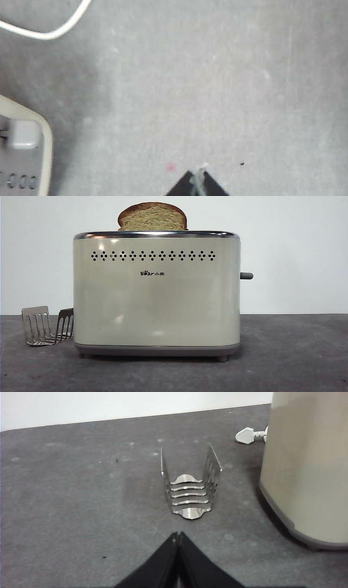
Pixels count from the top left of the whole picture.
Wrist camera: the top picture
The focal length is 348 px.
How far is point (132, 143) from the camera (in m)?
0.451
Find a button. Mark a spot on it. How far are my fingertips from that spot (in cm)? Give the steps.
Where the fingertips would meet: at (203, 194), depth ≈ 12.3 cm
Button: at (22, 133), depth ≈ 31.5 cm
Ahead = object depth − fingertip depth = 31.5 − 12.3 = 19.2 cm
Right of the fingertips ≈ -16.1 cm
Down from the fingertips ≈ -0.9 cm
Straight-line distance = √(ahead² + right² + down²) = √(19.2² + (-16.1)² + (-0.9)²) = 25.1 cm
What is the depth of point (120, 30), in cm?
48.8
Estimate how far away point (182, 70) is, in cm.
47.4
